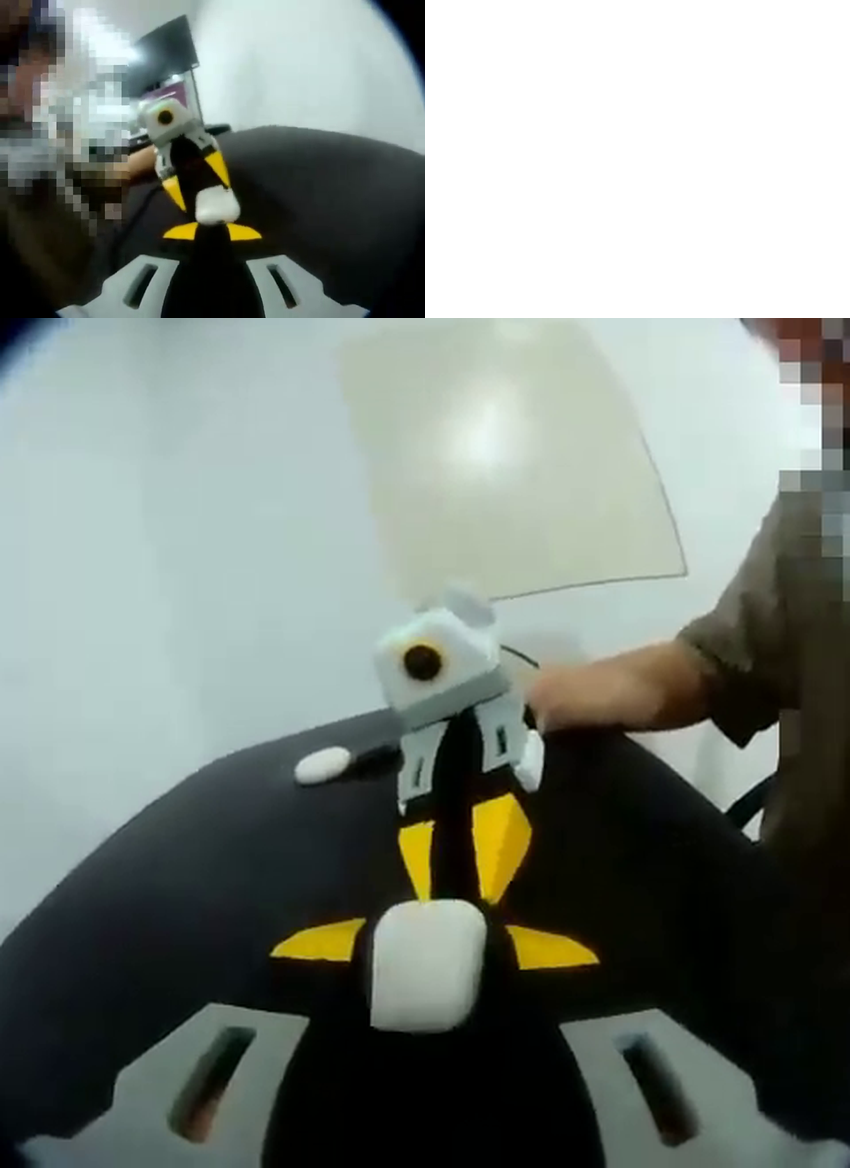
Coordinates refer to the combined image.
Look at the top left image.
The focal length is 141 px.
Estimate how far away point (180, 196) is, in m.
0.149
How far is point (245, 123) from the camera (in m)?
1.000
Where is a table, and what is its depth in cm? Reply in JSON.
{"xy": [319, 199], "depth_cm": 12.1}
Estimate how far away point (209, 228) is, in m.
0.119
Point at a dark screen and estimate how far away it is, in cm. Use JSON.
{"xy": [162, 49], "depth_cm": 57.5}
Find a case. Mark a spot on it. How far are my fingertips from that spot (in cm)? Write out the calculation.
Where the fingertips would meet: at (224, 217), depth ≈ 12.8 cm
Case: at (215, 206), depth ≈ 12.9 cm
Ahead = object depth - fingertip depth = 12.9 - 12.8 = 0.1 cm
Right of the fingertips ≈ -0.9 cm
Down from the fingertips ≈ -1.1 cm
Total distance = √(ahead² + right² + down²) = √(0.1² + (-0.9)² + (-1.1)²) = 1.4 cm
